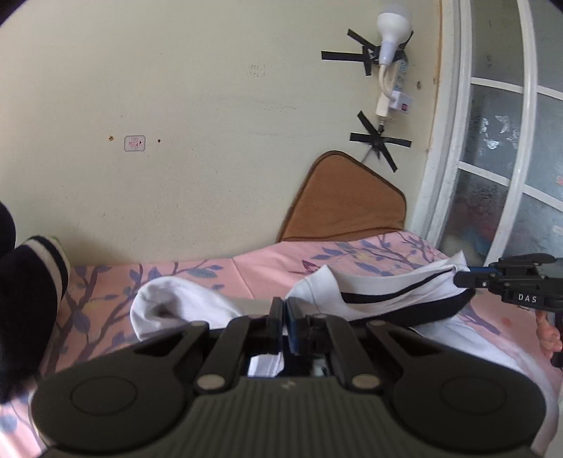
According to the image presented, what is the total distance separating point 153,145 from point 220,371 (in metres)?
0.386

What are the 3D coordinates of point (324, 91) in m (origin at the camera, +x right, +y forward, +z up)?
(0.072, 0.447, 0.293)

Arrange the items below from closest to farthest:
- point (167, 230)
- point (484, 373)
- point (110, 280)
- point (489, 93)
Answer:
point (484, 373) < point (110, 280) < point (167, 230) < point (489, 93)

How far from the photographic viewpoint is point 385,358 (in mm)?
72

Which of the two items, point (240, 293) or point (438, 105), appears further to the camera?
point (438, 105)

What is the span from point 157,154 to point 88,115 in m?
0.136

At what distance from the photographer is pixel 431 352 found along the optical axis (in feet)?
0.228

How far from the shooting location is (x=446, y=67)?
0.549m

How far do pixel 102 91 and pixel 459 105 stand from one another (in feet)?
2.873

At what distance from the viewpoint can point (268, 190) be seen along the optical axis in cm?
48.4

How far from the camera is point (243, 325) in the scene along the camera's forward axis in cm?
9.4

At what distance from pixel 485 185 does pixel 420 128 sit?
252 millimetres

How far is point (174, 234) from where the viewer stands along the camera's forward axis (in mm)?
428

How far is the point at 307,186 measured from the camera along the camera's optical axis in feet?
1.677

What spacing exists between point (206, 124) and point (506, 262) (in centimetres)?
45.2

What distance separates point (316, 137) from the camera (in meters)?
0.485

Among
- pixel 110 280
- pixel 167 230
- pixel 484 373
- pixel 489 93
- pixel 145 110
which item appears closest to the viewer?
pixel 484 373

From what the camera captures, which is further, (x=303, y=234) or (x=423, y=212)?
(x=423, y=212)

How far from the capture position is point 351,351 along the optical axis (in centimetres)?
7.4

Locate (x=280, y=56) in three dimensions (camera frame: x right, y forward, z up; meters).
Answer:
(-0.012, 0.376, 0.325)

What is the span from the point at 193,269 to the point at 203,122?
0.813 ft

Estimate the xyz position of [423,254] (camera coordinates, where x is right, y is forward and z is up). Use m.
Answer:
(0.324, 0.568, -0.030)

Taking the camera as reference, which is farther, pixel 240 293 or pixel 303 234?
pixel 303 234
